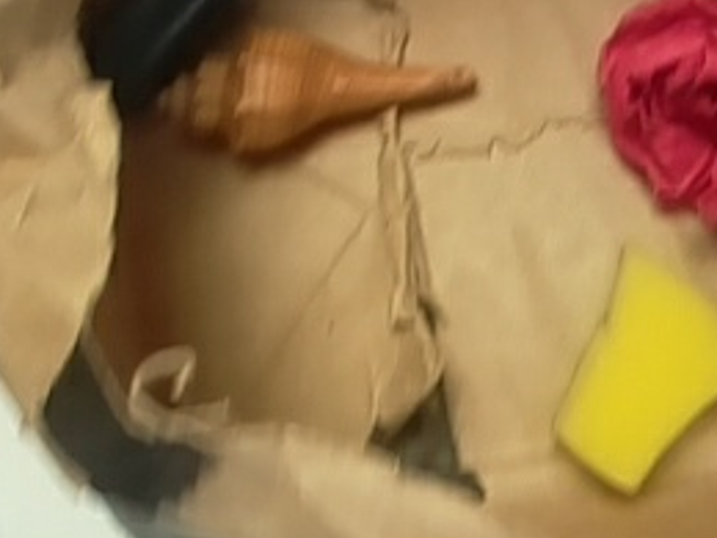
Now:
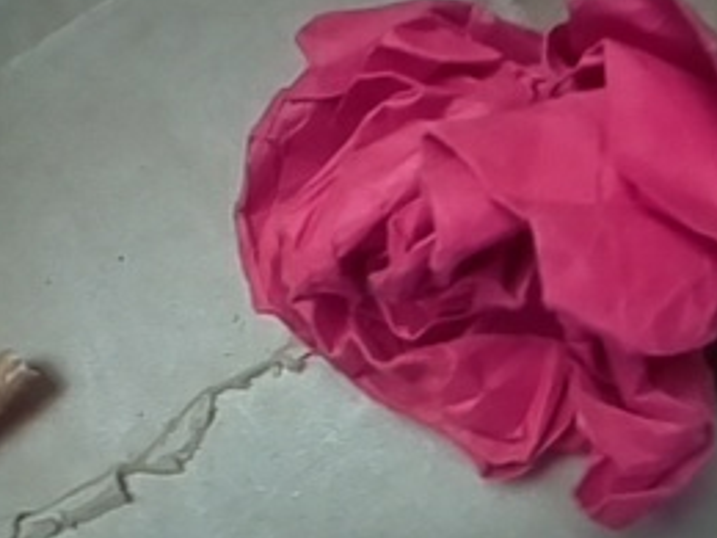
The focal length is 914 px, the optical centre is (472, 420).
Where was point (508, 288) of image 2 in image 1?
[712, 104]
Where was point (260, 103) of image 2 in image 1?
[623, 3]
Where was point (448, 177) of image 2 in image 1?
[713, 50]
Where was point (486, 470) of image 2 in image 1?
[656, 197]
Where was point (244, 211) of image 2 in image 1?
[610, 41]
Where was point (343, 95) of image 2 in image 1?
[670, 11]
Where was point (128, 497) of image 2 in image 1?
[489, 152]
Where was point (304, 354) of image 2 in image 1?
[592, 121]
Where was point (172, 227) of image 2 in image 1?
[551, 44]
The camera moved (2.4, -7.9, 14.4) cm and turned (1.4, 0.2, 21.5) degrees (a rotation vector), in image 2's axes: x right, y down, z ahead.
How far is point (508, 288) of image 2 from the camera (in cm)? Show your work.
In image 1: (712, 104)
Lens distortion: small
With the camera's turn undone = (712, 104) rotated by (-1.4, -0.2, -21.5) degrees = (579, 64)
Disparity in y = 64 - 288 = -224 px
Pixels from centre = 64 - 420 = -356 px
Depth = (focal length × move down - pixels from centre × move ahead) / disparity = (914 × (-7.9) - (-356) × 14.4) / (-224) = (-7220.6 - (-5126.4)) / (-224) = -2094.2 / (-224) = 9.3 cm
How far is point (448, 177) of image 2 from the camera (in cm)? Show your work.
In image 1: (713, 50)
Lens distortion: small
With the camera's turn undone = (713, 50) rotated by (-1.4, -0.2, -21.5) degrees = (561, 14)
Disparity in y = 14 - 177 = -163 px
Pixels from centre = 14 - 420 = -406 px
Depth = (focal length × move down - pixels from centre × move ahead) / disparity = (914 × (-7.9) - (-406) × 14.4) / (-163) = (-7220.6 - (-5846.4)) / (-163) = -1374.2 / (-163) = 8.4 cm
